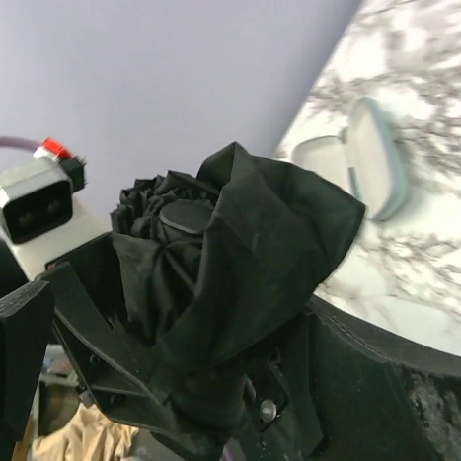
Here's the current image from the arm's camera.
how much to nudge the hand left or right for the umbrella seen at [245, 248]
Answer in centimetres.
right 2.4 centimetres
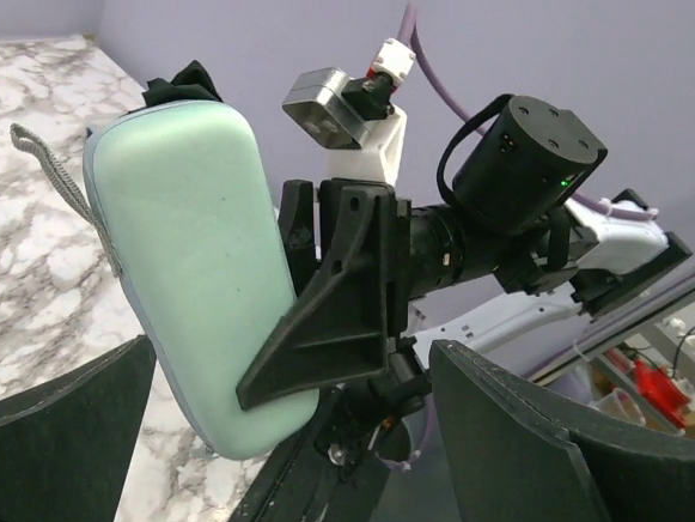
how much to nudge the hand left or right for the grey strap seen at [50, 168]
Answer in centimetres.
left 10.7 centimetres
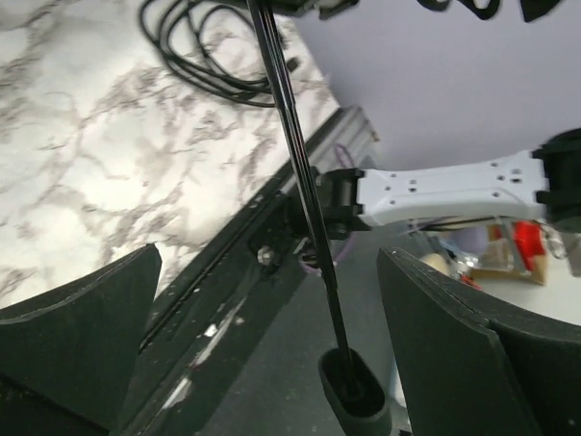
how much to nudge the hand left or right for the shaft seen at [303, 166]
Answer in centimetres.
right 1.3 centimetres
